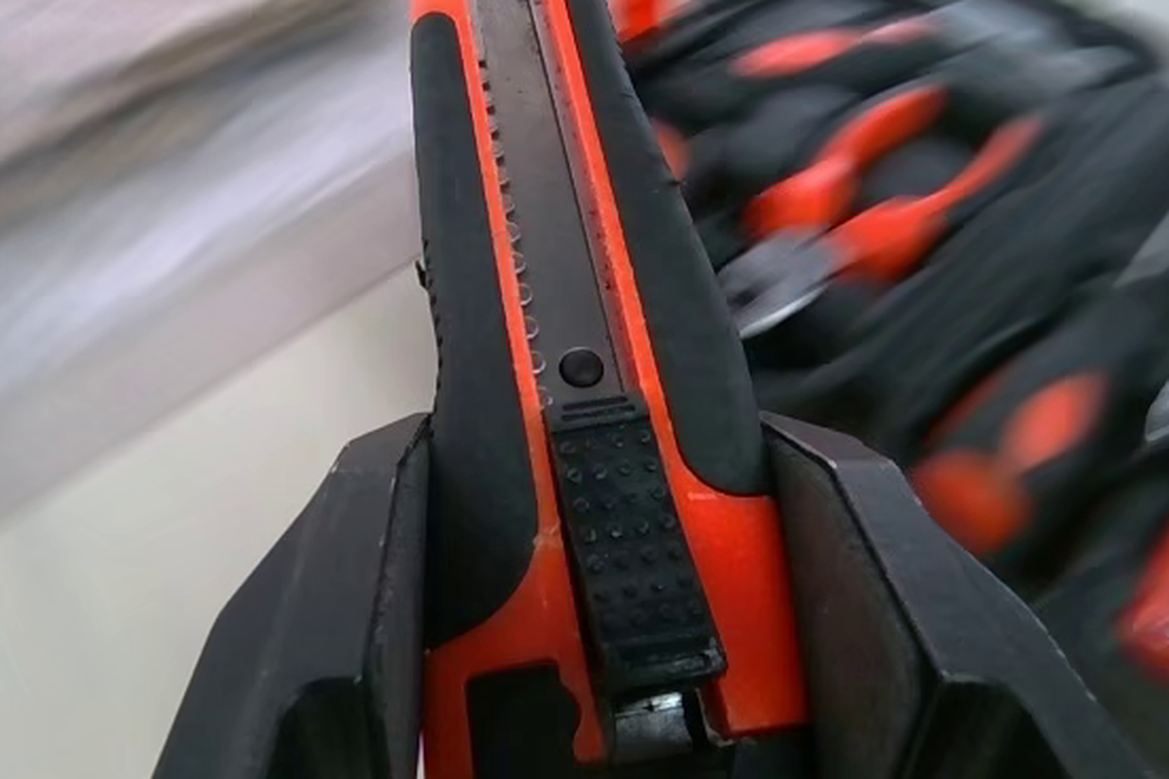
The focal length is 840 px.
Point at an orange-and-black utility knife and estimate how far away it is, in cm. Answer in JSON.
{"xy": [615, 699], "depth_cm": 7.6}
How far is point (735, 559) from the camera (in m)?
0.082
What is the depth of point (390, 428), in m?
0.092
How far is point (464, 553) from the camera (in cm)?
8.3
